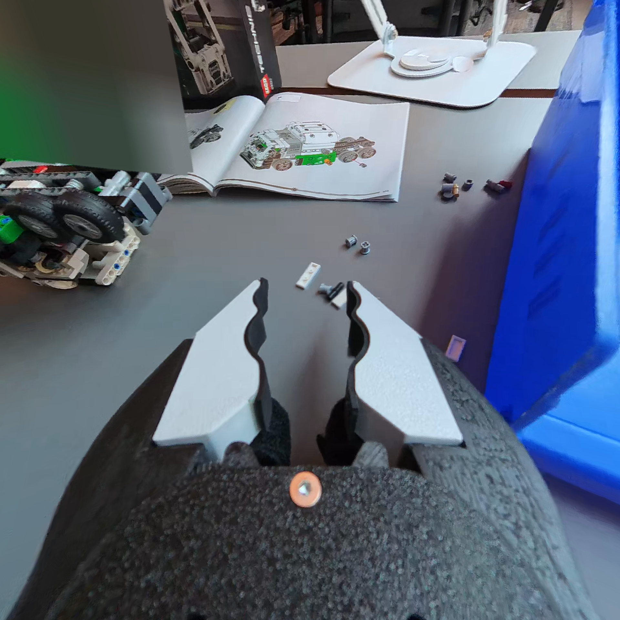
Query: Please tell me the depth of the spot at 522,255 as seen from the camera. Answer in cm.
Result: Looks like 15.5 cm.
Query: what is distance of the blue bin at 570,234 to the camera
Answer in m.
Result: Depth: 0.094 m.
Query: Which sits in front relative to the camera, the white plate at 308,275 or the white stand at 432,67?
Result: The white plate is closest.
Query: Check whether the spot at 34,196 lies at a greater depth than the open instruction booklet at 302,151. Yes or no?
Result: no
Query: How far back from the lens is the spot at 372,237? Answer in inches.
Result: Close to 8.6 in.
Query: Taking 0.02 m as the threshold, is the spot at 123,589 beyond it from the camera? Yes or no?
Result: yes
